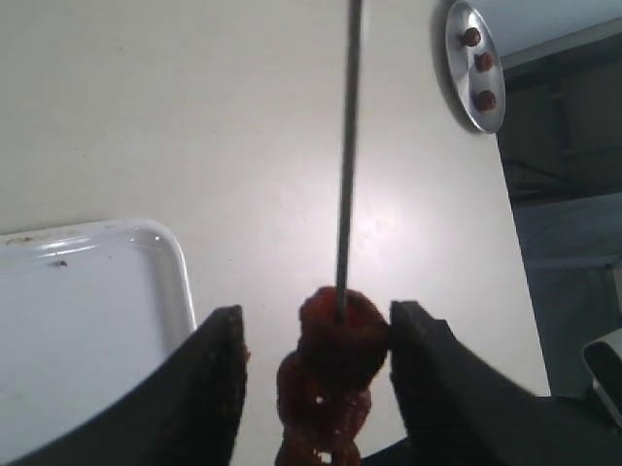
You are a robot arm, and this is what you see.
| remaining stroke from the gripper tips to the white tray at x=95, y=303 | 135 millimeters. |
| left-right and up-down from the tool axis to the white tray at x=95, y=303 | 122 millimeters to the left and 72 millimeters down. |
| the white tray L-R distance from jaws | 122 millimeters to the left. |
